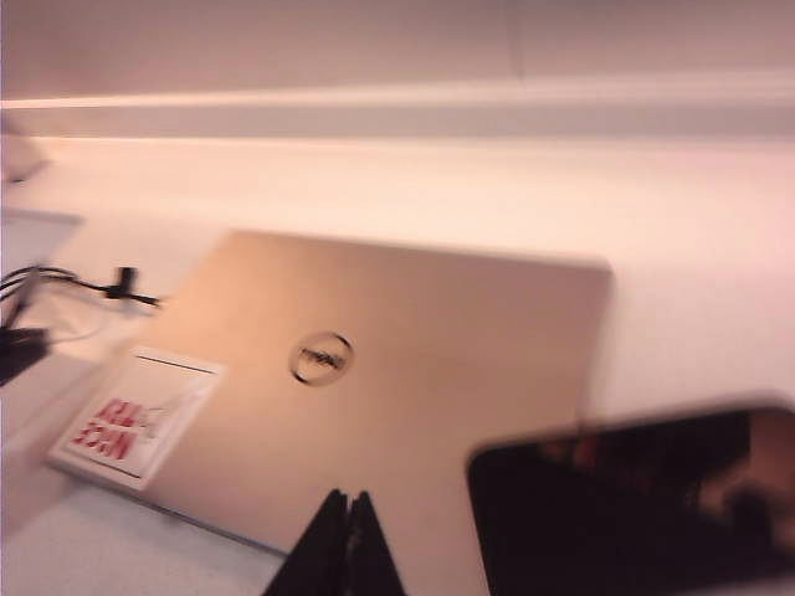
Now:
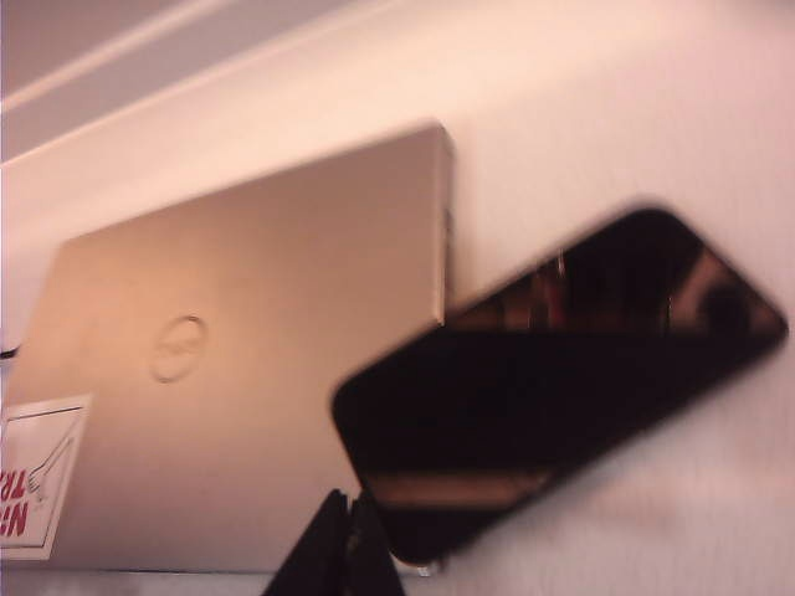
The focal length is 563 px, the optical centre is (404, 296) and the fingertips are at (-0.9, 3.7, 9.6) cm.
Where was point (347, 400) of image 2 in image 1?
[482, 467]
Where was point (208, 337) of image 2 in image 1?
[352, 360]
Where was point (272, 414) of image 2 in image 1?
[397, 448]
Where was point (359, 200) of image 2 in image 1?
[523, 304]
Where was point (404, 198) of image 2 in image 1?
[566, 318]
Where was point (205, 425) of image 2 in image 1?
[330, 432]
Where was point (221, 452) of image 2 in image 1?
[340, 461]
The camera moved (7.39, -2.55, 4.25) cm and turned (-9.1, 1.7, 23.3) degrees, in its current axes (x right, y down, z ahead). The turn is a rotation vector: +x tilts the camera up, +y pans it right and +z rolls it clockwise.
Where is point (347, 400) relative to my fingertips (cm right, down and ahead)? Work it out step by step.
In image 1: (482, 467)
Lens distortion: small
Without the rotation = (482, 467) rotated by (9.1, -1.7, -23.3) degrees = (505, 335)
Parallax in x = 505 - 347 = 158 px
Pixels from centre = 505 - 404 = 101 px
Depth = (focal length · move right - pixels from centre · move ahead) / parallax = (563 · 7.39 - 101 · 4.25) / 158 = (4160.57 - 429.25) / 158 = 3731.32 / 158 = 23.6 cm
Right of the camera = (x - centre x) · depth / focal length = (347 - 404) · 23.6 / 563 = -2.4 cm
Down from the camera = (y - centre y) · depth / focal length = (400 - 296) · 23.6 / 563 = 4.4 cm
From the fingertips = (right, down, depth) - fingertips = (-2.4, 4.4, 23.6) - (-0.9, 3.7, 9.6) = (-1.5, 0.7, 14.0) cm
Between the fingers? no
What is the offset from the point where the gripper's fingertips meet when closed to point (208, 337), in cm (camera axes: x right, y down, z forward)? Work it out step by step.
In image 1: (352, 360)
Lens distortion: small
Without the rotation = (352, 360) rotated by (9.1, -1.7, -23.3) degrees = (348, 291)
Parallax in x = 348 - 208 = 140 px
Pixels from centre = 348 - 404 = -56 px
Depth = (focal length · move right - pixels from centre · move ahead) / parallax = (563 · 7.39 - (-56) · 4.25) / 140 = (4160.57 - (-238)) / 140 = 4398.57 / 140 = 31.4 cm
Right of the camera = (x - centre x) · depth / focal length = (208 - 404) · 31.4 / 563 = -10.9 cm
Down from the camera = (y - centre y) · depth / focal length = (337 - 296) · 31.4 / 563 = 2.3 cm
From the fingertips = (right, down, depth) - fingertips = (-10.9, 2.3, 31.4) - (-0.9, 3.7, 9.6) = (-10.0, -1.4, 21.8) cm
Between the fingers? no
